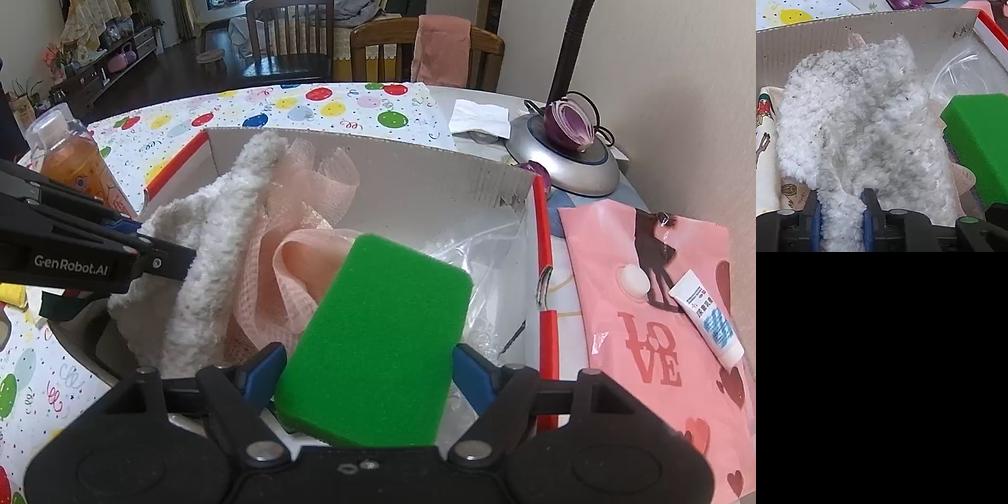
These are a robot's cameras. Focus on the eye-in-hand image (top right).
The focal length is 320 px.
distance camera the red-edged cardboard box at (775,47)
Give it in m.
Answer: 0.220 m.
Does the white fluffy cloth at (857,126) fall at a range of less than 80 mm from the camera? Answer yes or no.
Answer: No.
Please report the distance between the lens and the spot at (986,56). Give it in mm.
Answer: 309 mm.
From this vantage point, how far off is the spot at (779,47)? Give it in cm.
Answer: 22.1 cm.
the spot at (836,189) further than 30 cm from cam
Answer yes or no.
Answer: No.
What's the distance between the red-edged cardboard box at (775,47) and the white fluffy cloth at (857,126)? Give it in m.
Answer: 0.115 m.
